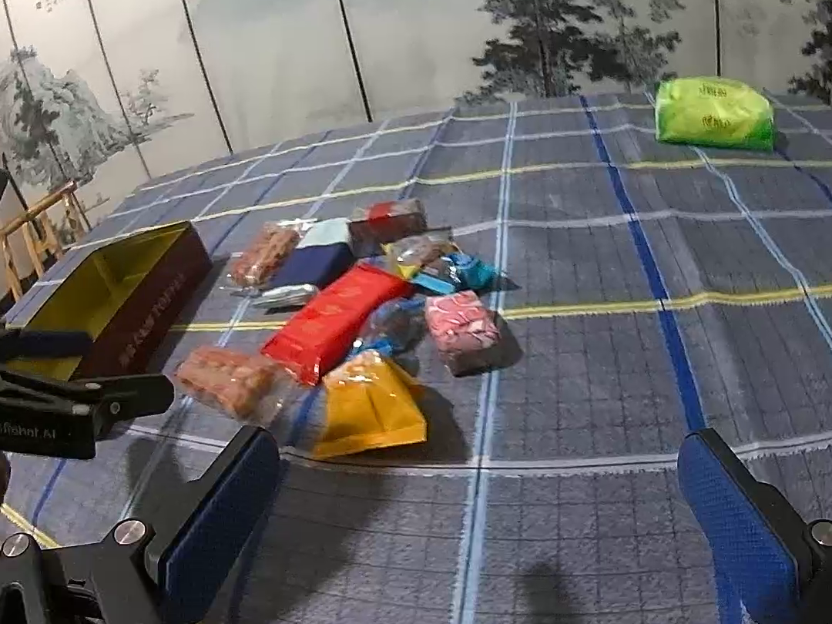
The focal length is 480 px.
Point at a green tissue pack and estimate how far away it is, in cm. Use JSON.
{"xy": [695, 109], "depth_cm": 44.3}
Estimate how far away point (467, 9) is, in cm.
103.2
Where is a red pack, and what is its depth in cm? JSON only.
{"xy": [322, 330], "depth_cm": 29.3}
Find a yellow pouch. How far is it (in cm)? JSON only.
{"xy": [369, 407], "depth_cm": 21.6}
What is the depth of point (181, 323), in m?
0.354
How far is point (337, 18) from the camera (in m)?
1.072
